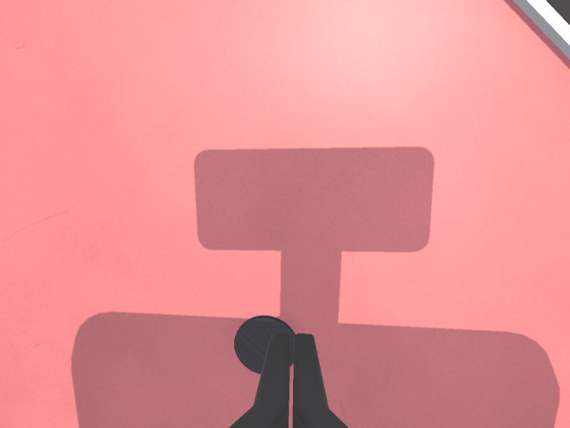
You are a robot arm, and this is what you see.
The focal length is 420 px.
> Need depth of the coin at <257, 341> from the camera.
Around 13.0cm
> Need depth of the point at <41, 386> from the camera.
Around 14.8cm
> Need depth of the point at <208, 15> from the camera.
Around 10.9cm
